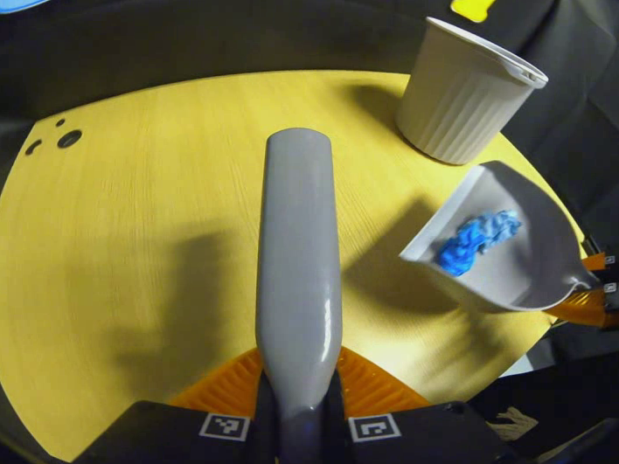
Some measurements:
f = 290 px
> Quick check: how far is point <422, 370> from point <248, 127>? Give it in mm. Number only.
488
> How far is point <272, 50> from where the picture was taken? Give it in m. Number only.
0.474
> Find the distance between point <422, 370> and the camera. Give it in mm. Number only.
258
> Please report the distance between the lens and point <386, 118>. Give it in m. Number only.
0.526
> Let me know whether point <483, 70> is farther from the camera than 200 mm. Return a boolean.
True
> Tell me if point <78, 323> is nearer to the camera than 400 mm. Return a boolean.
True
